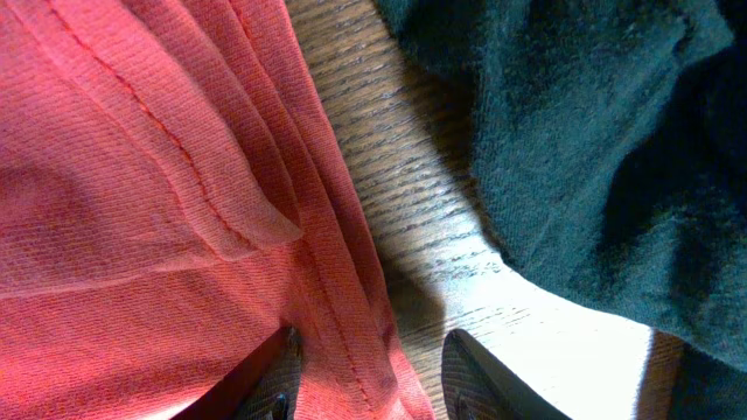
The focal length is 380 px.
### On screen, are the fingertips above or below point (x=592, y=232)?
below

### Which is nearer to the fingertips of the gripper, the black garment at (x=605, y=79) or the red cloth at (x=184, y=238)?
red cloth

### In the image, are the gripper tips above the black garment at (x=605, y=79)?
no

